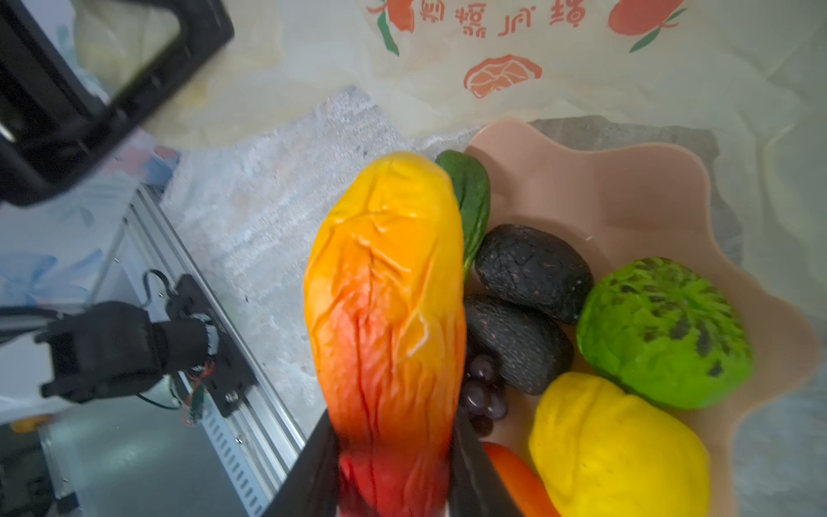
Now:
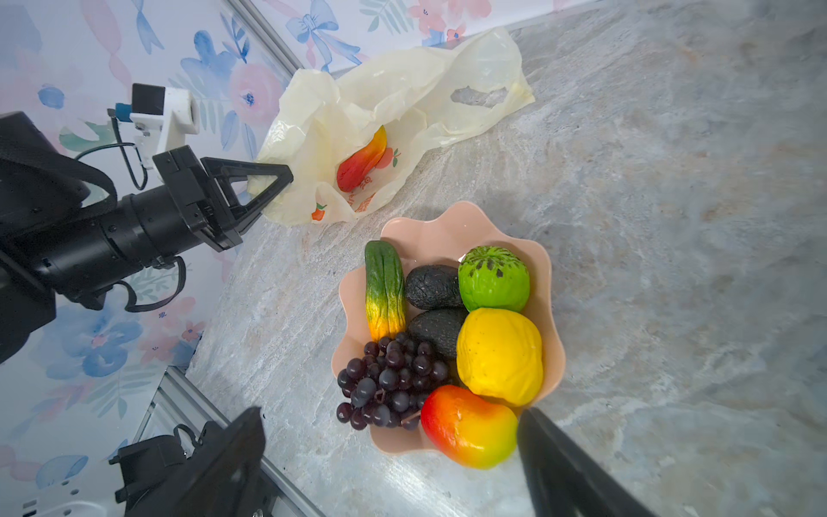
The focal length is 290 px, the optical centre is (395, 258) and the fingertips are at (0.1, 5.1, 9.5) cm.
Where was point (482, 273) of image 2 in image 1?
[678, 351]
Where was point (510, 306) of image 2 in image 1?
[687, 415]
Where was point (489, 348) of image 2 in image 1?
[628, 492]
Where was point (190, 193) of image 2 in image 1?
out of view
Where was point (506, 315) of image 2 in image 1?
[683, 445]
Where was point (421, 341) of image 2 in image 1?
[479, 350]
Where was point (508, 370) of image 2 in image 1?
out of view
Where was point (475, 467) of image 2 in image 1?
out of view
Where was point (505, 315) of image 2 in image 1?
[681, 444]
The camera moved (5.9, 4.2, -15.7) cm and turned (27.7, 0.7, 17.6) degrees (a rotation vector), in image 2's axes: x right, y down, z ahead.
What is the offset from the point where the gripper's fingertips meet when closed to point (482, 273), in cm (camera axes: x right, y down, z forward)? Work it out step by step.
Same point in image 1: (678, 351)
Lens distortion: small
Corrected for the turn = (678, 351) rotated by (-27.7, -0.7, -17.6) degrees = (778, 416)
Disparity in x = 778 - 482 = 296 px
Pixels from centre = 778 - 395 = 383 px
Depth = (focal length * move right - pixels from centre * move ahead) / disparity = (290 * 5.9 - 383 * (-15.7)) / 296 = (1711 - (-6013.1)) / 296 = 7724.1 / 296 = 26.1 cm
Right of the camera ~ 7.8 cm
Down from the camera ~ 1.2 cm
Offset = (right, down, depth) - fingertips = (7.8, 1.2, 26.1) - (0.1, 5.1, 9.5) = (7.7, -3.9, 16.6) cm
Between the fingers? no
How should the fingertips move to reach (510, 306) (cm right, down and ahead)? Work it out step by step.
Same point in image 1: (687, 415)
Lens distortion: small
Corrected for the turn = (687, 415) rotated by (-27.7, -0.7, -17.6) degrees = (868, 508)
Disparity in x = 868 - 510 = 358 px
Pixels from centre = 868 - 395 = 473 px
Depth = (focal length * move right - pixels from centre * move ahead) / disparity = (290 * 5.9 - 473 * (-15.7)) / 358 = (1711 - (-7426.1)) / 358 = 9137.1 / 358 = 25.5 cm
Right of the camera ~ 10.1 cm
Down from the camera ~ 4.0 cm
Offset = (right, down, depth) - fingertips = (10.1, 4.0, 25.5) - (0.1, 5.1, 9.5) = (10.0, -1.1, 16.0) cm
Between the fingers? no
